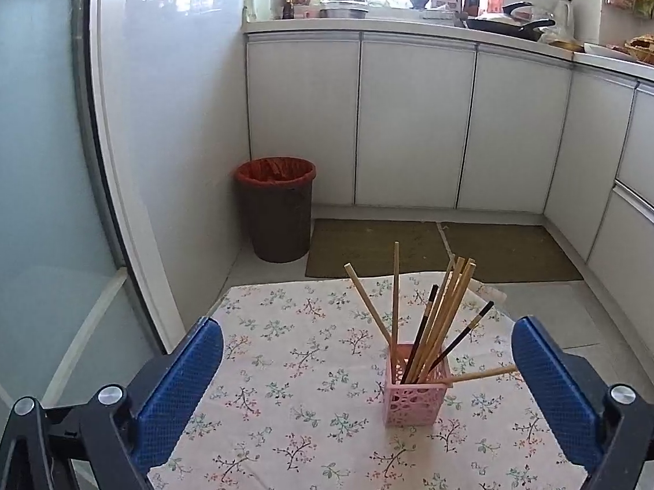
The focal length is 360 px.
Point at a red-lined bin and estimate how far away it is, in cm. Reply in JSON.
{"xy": [277, 209], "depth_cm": 107.5}
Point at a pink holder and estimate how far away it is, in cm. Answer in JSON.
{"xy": [417, 391], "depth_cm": 38.2}
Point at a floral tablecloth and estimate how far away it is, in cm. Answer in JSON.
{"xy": [277, 469], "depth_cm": 35.4}
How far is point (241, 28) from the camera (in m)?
1.012
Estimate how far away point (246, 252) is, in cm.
121.9
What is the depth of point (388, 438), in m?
0.408
